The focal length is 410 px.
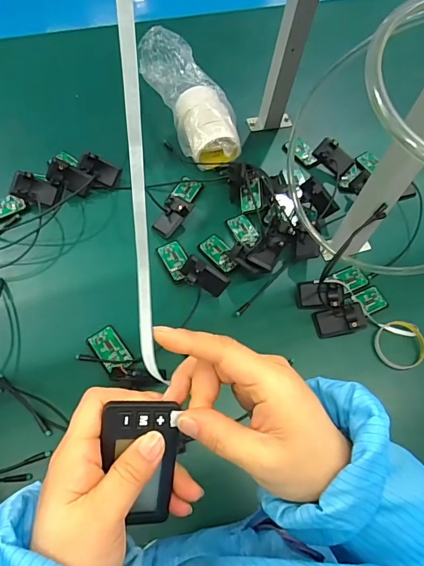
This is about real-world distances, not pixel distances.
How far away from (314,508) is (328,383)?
0.087m

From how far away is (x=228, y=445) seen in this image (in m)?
0.238

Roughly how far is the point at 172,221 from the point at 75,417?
0.548m

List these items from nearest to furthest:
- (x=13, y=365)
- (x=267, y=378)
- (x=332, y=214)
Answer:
(x=267, y=378)
(x=13, y=365)
(x=332, y=214)

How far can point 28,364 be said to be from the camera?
63.2cm

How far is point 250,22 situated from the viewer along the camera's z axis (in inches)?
39.75

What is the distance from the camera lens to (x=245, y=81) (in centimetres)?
96.1

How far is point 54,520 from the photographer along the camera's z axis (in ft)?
0.694

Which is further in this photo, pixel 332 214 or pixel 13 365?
pixel 332 214

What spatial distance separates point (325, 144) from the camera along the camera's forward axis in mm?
847

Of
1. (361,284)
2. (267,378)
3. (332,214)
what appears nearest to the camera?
(267,378)

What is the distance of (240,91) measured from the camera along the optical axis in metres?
0.955

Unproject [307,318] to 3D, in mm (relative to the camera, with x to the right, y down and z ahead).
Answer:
(165, 61, 705)

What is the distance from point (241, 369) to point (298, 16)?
2.343 feet

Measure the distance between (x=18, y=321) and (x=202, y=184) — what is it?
42.8cm

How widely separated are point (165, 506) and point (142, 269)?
0.196 m

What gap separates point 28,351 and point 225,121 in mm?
548

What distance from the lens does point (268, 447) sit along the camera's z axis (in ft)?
0.768

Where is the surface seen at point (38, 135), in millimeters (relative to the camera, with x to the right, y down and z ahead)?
(-376, -320, 874)

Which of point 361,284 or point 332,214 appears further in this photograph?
point 332,214

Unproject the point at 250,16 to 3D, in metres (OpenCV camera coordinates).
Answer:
(0.098, -0.671, 1.023)

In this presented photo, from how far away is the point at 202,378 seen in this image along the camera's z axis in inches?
10.37
